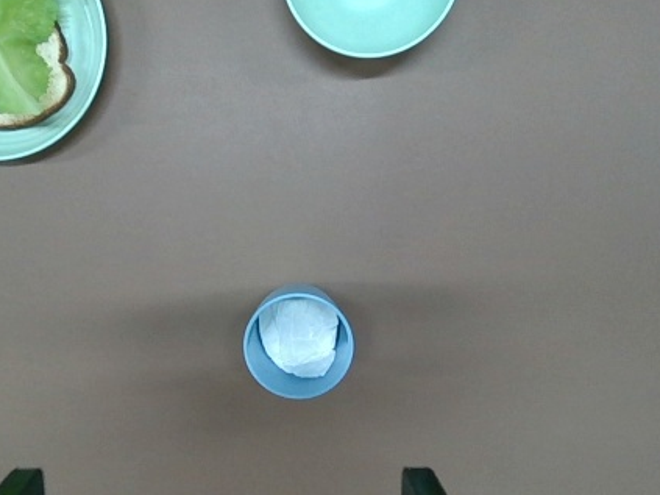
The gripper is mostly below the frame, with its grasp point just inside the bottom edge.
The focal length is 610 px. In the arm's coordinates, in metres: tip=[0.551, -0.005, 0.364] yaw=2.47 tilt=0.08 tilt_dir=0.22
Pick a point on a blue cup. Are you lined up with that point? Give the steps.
Blue cup: at (275, 378)
Spot straight below the gripper: (274, 257)
Offset right in the image ≈ 0.002 m
Offset up in the image ≈ -0.084 m
Image right, in the arm's axes = (cos(yaw), sin(yaw)) = (cos(2.47), sin(2.47)) = (-0.783, 0.622)
Image up, in the arm's axes = (-sin(yaw), cos(yaw)) = (-0.622, -0.783)
Move = offset right · image right + offset up · image up = 0.002 · (-0.783, 0.622) + (-0.084) · (-0.622, -0.783) = (0.051, 0.067) m
Goal = tip + move = (0.551, -0.005) + (0.051, 0.067) = (0.602, 0.062) m
Distance to move = √(0.051² + 0.067²) = 0.084 m
Lined up (within 0.02 m)? 0.084 ≥ 0.02, so no
